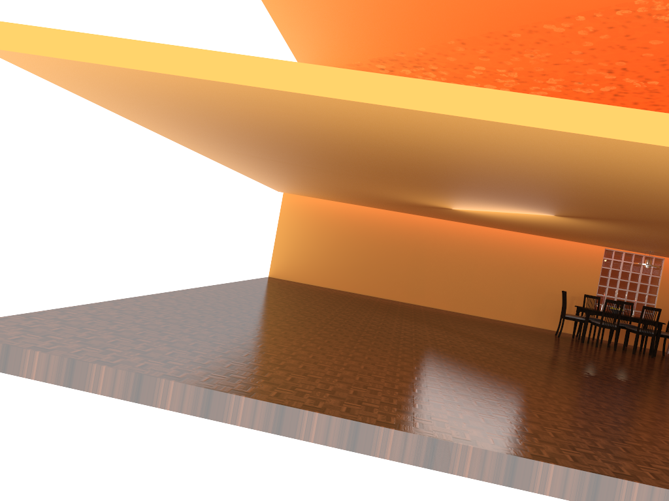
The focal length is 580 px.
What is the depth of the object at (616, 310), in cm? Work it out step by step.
Edges: (604, 310), (623, 308)
Physical span ≈ 33.5 cm
Span in the image = √((623 - 604)² + (310 - 308)²) = 19 px
Depth = focal length × physical span / span in the image = 580 × 33.5 / 19 = 1022.6 cm
